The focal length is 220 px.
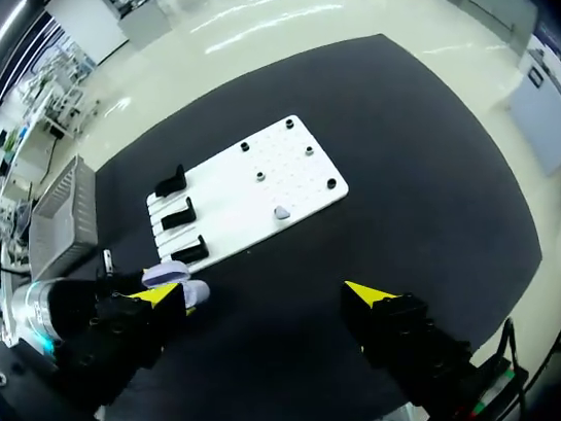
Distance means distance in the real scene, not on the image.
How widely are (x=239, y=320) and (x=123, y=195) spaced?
1.098 feet

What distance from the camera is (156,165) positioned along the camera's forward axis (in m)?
0.362

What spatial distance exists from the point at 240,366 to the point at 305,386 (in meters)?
0.093

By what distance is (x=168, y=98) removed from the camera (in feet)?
5.253

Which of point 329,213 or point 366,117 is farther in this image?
point 366,117

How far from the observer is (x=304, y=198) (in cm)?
29.1

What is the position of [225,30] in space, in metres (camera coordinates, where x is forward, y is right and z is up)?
(1.885, -0.620, 2.169)

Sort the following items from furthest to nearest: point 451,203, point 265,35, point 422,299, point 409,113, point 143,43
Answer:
point 143,43
point 265,35
point 409,113
point 451,203
point 422,299

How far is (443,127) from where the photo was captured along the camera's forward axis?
295 millimetres

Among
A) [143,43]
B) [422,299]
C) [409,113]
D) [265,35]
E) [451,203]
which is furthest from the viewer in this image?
[143,43]

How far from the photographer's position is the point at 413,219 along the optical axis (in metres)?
0.264

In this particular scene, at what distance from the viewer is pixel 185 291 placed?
15.7cm

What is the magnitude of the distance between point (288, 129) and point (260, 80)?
0.511 feet

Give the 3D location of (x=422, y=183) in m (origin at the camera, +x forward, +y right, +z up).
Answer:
(0.275, 0.213, 0.040)

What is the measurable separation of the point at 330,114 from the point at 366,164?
106 millimetres

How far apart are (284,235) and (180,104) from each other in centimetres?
176.3

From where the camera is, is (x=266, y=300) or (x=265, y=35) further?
(x=265, y=35)

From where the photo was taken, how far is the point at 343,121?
324mm

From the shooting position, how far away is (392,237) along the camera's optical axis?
26.2 cm

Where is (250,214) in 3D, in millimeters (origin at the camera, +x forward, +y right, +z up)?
(296, -41, -6)

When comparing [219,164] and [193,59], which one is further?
[193,59]

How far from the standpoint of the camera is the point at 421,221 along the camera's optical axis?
0.854 ft

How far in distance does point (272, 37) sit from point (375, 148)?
2.130 meters
